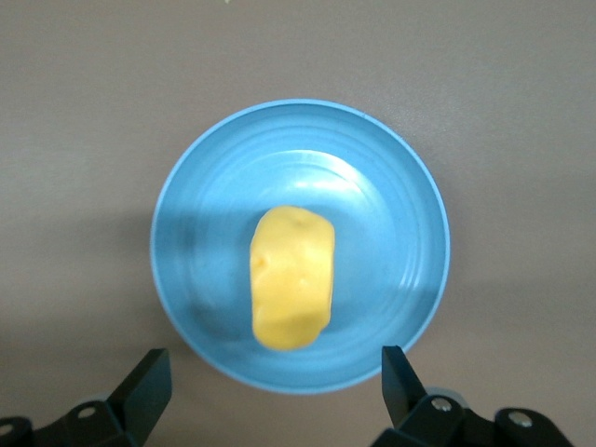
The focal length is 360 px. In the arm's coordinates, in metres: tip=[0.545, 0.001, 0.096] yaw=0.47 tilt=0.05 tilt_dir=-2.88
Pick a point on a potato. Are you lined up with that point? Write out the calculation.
Potato: pixel (292, 277)
Going straight down, the gripper lands at: (285, 314)
Offset right in the picture ≈ 0.005 m
Offset up in the picture ≈ 0.022 m
Picture right, in the arm's axes = (cos(yaw), sin(yaw)) = (cos(0.47), sin(0.47)) = (0.892, 0.453)
Picture up, in the arm's axes = (-sin(yaw), cos(yaw)) = (-0.453, 0.892)
Move = offset right × picture right + offset up × picture up = 0.005 × (0.892, 0.453) + 0.022 × (-0.453, 0.892) = (-0.006, 0.022) m
Target = tip + move = (0.545, 0.001) + (-0.006, 0.022) = (0.539, 0.023) m
Length of the move = √((-0.006)² + 0.022²) = 0.023 m
Lined up (within 0.02 m)? 0.023 ≥ 0.02, so no
